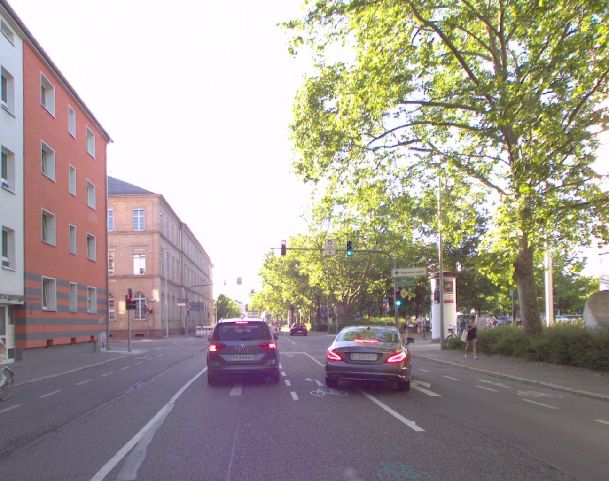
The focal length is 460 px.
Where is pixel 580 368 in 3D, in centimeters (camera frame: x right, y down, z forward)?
(737, 351, 1303)

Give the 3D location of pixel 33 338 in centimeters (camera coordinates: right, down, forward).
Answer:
(-1044, 365, 1594)

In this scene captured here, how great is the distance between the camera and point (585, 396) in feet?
31.8

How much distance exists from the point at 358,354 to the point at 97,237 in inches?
760

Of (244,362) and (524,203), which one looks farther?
(524,203)

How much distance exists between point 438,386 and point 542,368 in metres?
4.55

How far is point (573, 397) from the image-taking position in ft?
31.2

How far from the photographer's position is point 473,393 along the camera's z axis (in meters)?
9.63

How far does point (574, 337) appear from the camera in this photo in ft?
43.9

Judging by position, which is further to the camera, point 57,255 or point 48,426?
point 57,255

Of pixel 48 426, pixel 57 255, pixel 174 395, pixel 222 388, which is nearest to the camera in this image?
pixel 48 426

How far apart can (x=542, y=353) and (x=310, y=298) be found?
55.3 metres

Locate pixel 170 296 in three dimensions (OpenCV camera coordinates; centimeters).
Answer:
(-1456, 584, 4713)

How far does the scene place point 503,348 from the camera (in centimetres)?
1686

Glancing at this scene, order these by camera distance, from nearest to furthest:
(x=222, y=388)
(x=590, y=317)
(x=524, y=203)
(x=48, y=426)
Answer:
(x=48, y=426)
(x=222, y=388)
(x=590, y=317)
(x=524, y=203)

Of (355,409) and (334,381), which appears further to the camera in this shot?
(334,381)

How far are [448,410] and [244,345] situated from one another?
183 inches

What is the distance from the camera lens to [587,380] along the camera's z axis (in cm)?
1112

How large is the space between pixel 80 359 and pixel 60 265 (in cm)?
429

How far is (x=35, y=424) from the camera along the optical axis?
21.1 ft

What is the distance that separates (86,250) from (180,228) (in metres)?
33.4

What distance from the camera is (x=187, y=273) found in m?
58.5

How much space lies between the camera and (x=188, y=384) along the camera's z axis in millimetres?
10632
